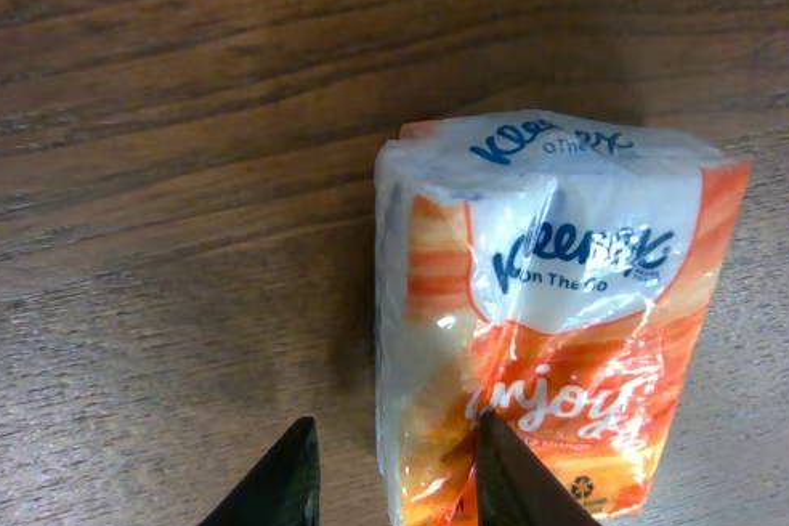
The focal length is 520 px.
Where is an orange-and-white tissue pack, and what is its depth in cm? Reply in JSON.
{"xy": [555, 217], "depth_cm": 6.7}
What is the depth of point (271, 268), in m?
0.092
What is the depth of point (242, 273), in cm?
9.1
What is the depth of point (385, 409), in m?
0.085
